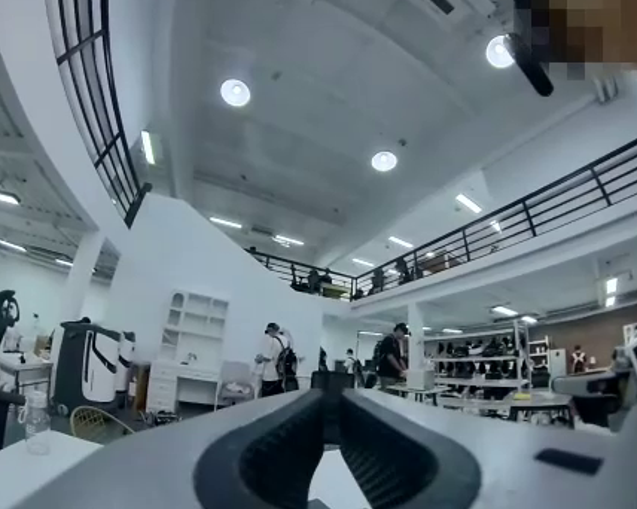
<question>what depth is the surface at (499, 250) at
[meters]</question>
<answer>It's about 3.087m away.</answer>
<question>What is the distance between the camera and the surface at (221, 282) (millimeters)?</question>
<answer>It's about 3869mm away.</answer>
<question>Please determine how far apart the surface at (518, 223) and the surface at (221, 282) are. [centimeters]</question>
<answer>My estimate is 546.2cm.</answer>
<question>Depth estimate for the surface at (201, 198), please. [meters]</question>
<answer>Looks like 7.719m.</answer>
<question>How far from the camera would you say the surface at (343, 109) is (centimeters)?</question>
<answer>Depth: 454.0cm.</answer>
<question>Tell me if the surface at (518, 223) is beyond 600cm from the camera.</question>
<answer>no</answer>
